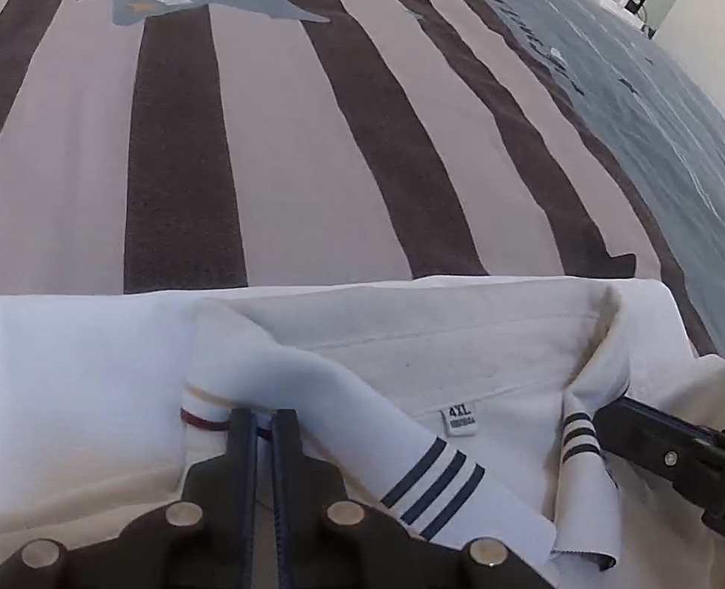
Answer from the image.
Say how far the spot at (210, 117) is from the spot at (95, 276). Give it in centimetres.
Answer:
~9.3 cm
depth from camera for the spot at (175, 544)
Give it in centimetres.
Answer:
~6.5 cm
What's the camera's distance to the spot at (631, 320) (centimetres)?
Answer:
~19.1 cm
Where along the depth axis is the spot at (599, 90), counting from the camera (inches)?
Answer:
~16.3 in
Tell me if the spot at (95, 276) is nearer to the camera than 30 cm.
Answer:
Yes
